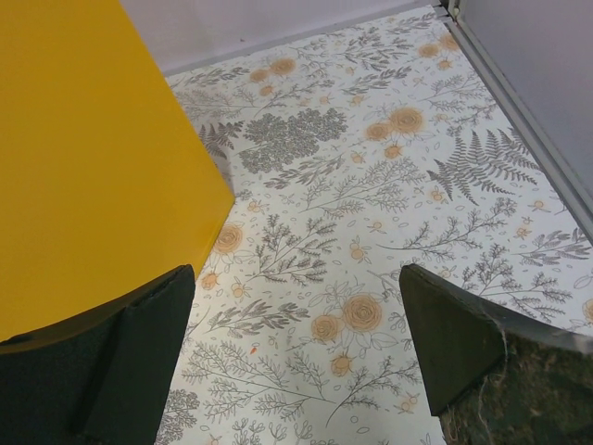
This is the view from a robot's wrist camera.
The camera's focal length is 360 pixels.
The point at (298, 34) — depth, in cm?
60.5 cm
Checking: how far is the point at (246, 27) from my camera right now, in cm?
60.0 cm
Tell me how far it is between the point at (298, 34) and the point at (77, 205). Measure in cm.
49.6 cm
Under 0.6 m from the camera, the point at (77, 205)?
yep
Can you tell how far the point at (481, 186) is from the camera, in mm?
417 mm
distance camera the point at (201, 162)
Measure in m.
0.374 m
